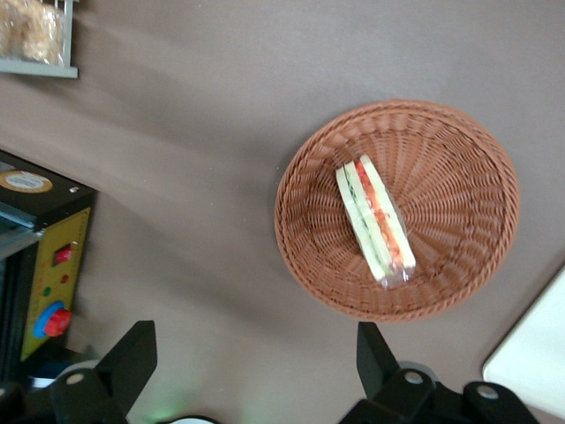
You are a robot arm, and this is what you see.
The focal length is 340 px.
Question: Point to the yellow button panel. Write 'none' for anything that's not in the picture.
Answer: 53,275

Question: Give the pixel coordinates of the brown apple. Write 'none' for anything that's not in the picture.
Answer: none

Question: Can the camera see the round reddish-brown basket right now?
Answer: yes

